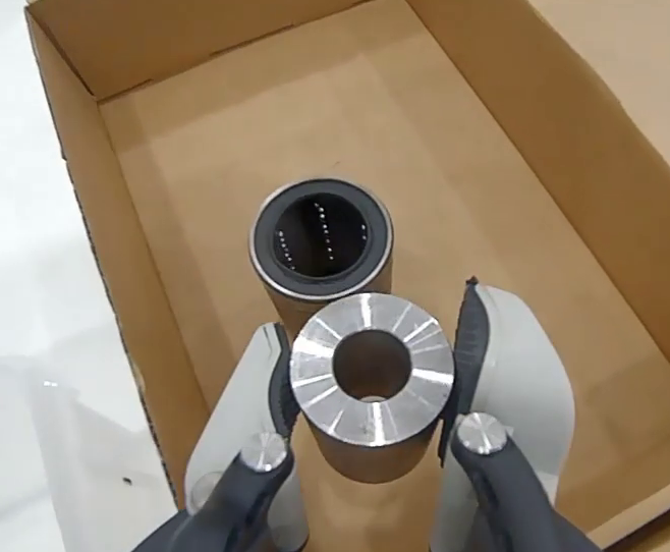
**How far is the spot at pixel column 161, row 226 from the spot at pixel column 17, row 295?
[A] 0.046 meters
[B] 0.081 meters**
B

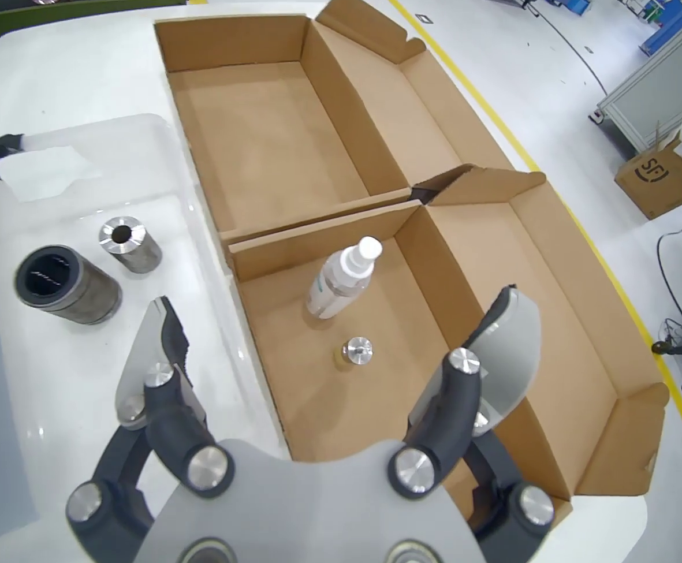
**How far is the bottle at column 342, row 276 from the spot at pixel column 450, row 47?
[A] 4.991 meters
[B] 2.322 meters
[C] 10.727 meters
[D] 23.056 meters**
B

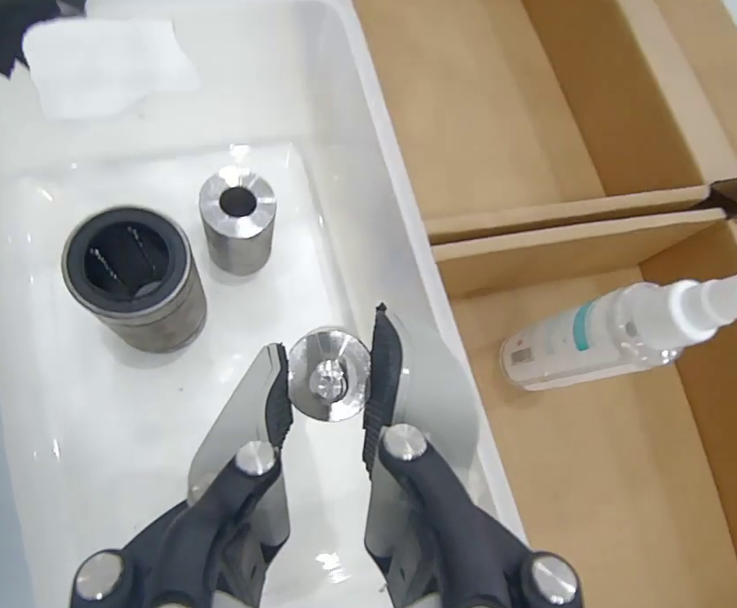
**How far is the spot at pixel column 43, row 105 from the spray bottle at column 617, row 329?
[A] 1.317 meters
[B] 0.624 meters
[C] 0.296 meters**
C

